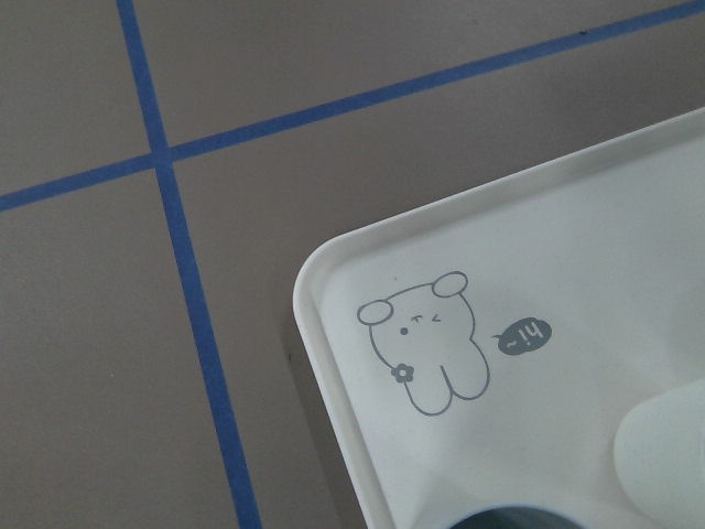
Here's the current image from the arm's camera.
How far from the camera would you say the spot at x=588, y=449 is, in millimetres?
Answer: 242 mm
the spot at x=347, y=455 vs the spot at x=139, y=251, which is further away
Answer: The spot at x=139, y=251
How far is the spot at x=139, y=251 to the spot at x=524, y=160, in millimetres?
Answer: 218 mm
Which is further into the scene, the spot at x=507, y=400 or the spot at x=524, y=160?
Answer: The spot at x=524, y=160
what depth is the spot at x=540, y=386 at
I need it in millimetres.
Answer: 251 mm
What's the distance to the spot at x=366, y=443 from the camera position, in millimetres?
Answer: 242 mm
